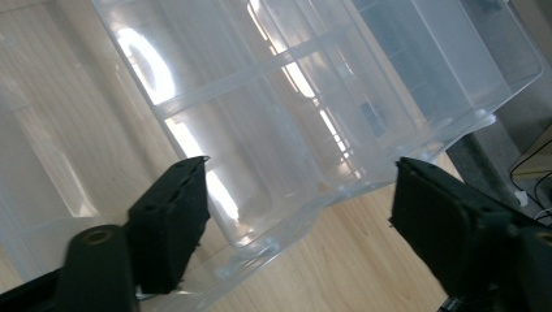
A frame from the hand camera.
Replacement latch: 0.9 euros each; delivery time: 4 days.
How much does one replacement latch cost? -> 0.9 euros
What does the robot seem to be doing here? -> The gripper seems to be reaching toward a clear plastic compartment box.
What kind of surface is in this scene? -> It is a light surface with a wood-grain look.
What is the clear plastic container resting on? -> The light wood-look surface
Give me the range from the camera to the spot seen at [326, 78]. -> 14.5 in
